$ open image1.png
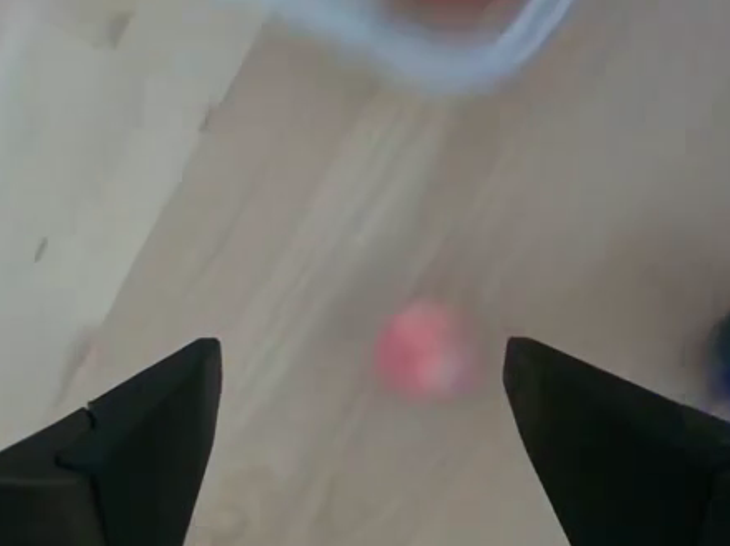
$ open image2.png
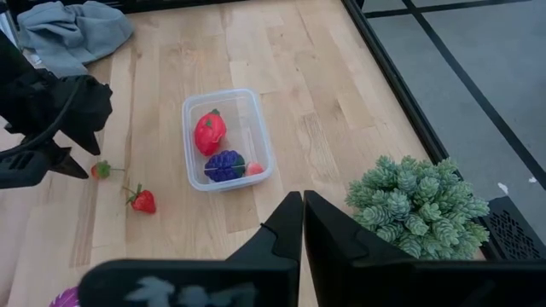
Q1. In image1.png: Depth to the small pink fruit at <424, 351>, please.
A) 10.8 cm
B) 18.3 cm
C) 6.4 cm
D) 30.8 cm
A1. B

